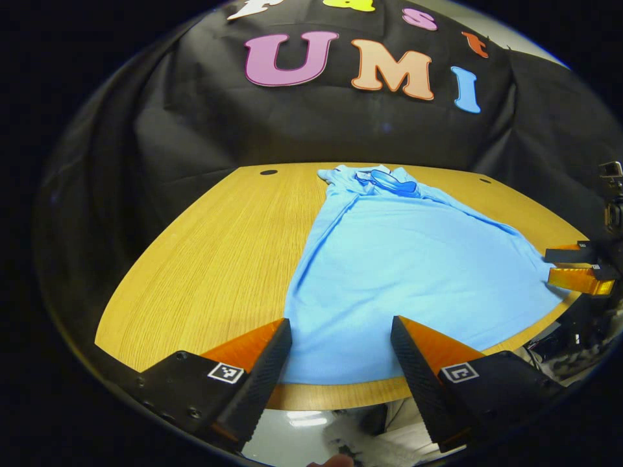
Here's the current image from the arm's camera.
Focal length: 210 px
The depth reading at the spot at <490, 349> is 4.0 inches.
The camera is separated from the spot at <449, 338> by 3.5 inches.
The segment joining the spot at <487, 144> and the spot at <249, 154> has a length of 38.7 inches.
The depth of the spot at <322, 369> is 4.8 inches.
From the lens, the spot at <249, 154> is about 26.1 inches away.
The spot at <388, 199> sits 14.3 inches from the camera.
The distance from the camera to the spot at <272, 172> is 23.8 inches.
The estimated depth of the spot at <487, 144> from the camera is 22.9 inches.
